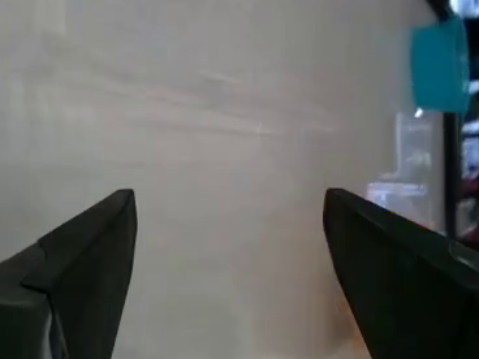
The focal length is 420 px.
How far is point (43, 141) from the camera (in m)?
0.13
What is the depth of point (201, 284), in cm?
19.9
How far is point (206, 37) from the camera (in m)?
0.20
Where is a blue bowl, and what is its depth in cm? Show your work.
Pixel: (437, 40)
Endpoints: (410, 65), (467, 65)
Size in pixels = 467 - 410 = 57 px
Actual size ≈ 6.9 cm
Depth = focal length · actual size / size in pixels = 420 · 6.9 / 57 = 50.8 cm
